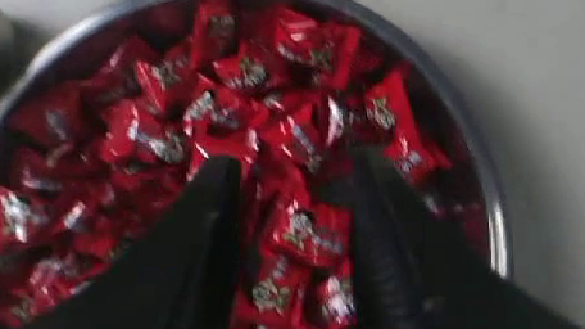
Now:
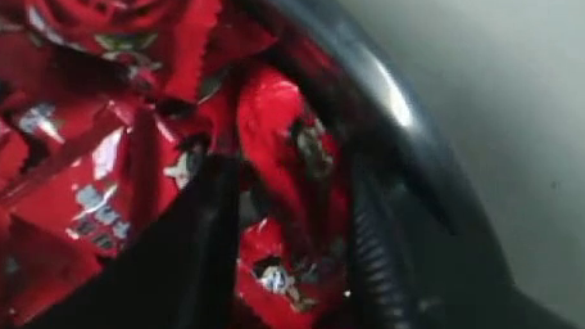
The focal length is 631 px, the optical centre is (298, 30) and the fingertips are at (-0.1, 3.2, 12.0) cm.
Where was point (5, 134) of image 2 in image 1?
[258, 107]
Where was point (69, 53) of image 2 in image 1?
[294, 65]
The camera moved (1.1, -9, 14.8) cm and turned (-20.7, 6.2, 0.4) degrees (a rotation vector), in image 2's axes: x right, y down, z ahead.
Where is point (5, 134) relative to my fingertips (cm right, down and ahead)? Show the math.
Same point in image 1: (258, 107)
Lens distortion: small
Corrected for the turn = (258, 107) rotated by (20.7, -6.2, -0.4) degrees = (186, -125)
Shift in y = -125 − 134 = -259 px
Pixels from centre = -125 − 30 = -155 px
Depth = (focal length × move down − pixels from centre × move ahead) ÷ shift = (631 × (-9) − (-155) × 14.8) ÷ (-259) = (-5679 − (-2294)) ÷ (-259) = -3385 ÷ (-259) = 13.1 cm
Right of the camera = (x − centre x) × depth ÷ focal length = (5 − 298) × 13.1 ÷ 631 = -6.1 cm
Down from the camera = (y − centre y) × depth ÷ focal length = (134 − 30) × 13.1 ÷ 631 = 2.2 cm
From the fingertips = (right, down, depth) − fingertips = (-6.1, 2.2, 13.1) − (-0.1, 3.2, 12.0) = (-6.0, -1.0, 1.1) cm
Between the fingers? no
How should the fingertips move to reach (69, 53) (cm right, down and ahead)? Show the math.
Same point in image 1: (294, 65)
Lens distortion: small
Corrected for the turn = (294, 65) rotated by (20.7, -6.2, -0.4) degrees = (222, -170)
Shift in y = -170 − 53 = -223 px
Pixels from centre = -170 − 30 = -200 px
Depth = (focal length × move down − pixels from centre × move ahead) ÷ shift = (631 × (-9) − (-200) × 14.8) ÷ (-223) = (-5679 − (-2960)) ÷ (-223) = -2719 ÷ (-223) = 12.2 cm
Right of the camera = (x − centre x) × depth ÷ focal length = (69 − 298) × 12.2 ÷ 631 = -4.4 cm
Down from the camera = (y − centre y) × depth ÷ focal length = (53 − 30) × 12.2 ÷ 631 = 0.4 cm
From the fingertips = (right, down, depth) − fingertips = (-4.4, 0.4, 12.2) − (-0.1, 3.2, 12.0) = (-4.3, -2.8, 0.2) cm
Between the fingers? no
